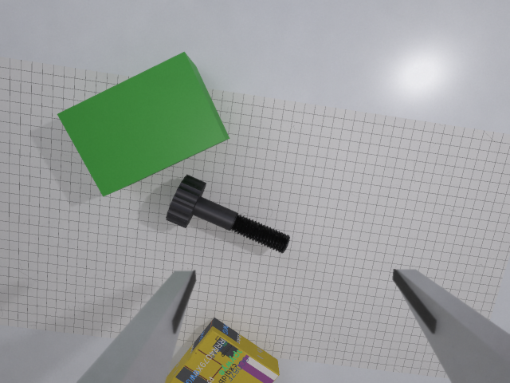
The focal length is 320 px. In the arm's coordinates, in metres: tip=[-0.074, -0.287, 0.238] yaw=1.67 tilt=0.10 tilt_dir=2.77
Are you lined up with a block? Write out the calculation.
Block: pixel (144, 124)
Going straight down, the gripper lands at: (269, 196)
Offset right in the image ≈ -0.086 m
Offset up in the image ≈ 0.059 m
Image right, in the arm's axes = (cos(yaw), sin(yaw)) = (cos(1.67), sin(1.67)) = (-0.099, 0.995)
Image up, in the arm's axes = (-sin(yaw), cos(yaw)) = (-0.995, -0.099)
Move = offset right * image right + offset up * image up = -0.086 * (-0.099, 0.995) + 0.059 * (-0.995, -0.099) = (-0.050, -0.091) m
Target = tip + move = (-0.074, -0.287) + (-0.050, -0.091) = (-0.124, -0.378) m
Distance to move = sqrt((-0.050)^2 + (-0.091)^2) = 0.104 m
Lined up (within 0.02 m)? 0.104 >= 0.02, so no
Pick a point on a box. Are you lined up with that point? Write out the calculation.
Box: pixel (224, 359)
Going straight down, the gripper lands at: (269, 196)
Offset right in the image ≈ -0.041 m
Offset up in the image ≈ -0.136 m
Image right, in the arm's axes = (cos(yaw), sin(yaw)) = (cos(1.67), sin(1.67)) = (-0.099, 0.995)
Image up, in the arm's axes = (-sin(yaw), cos(yaw)) = (-0.995, -0.099)
Move = offset right * image right + offset up * image up = -0.041 * (-0.099, 0.995) + (-0.136) * (-0.995, -0.099) = (0.139, -0.027) m
Target = tip + move = (-0.074, -0.287) + (0.139, -0.027) = (0.065, -0.314) m
Distance to move = sqrt(0.139^2 + (-0.027)^2) = 0.142 m
Lined up (within 0.02 m)? 0.142 >= 0.02, so no
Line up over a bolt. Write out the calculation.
Bolt: pixel (219, 215)
Going straight down, the gripper lands at: (269, 196)
Offset right in the image ≈ -0.040 m
Offset up in the image ≈ -0.009 m
Image right, in the arm's axes = (cos(yaw), sin(yaw)) = (cos(1.67), sin(1.67)) = (-0.099, 0.995)
Image up, in the arm's axes = (-sin(yaw), cos(yaw)) = (-0.995, -0.099)
Move = offset right * image right + offset up * image up = -0.040 * (-0.099, 0.995) + (-0.009) * (-0.995, -0.099) = (0.013, -0.039) m
Target = tip + move = (-0.074, -0.287) + (0.013, -0.039) = (-0.061, -0.326) m
Distance to move = sqrt(0.013^2 + (-0.039)^2) = 0.041 m
Lined up to begin with (within 0.02 m)? 0.041 >= 0.02, so no
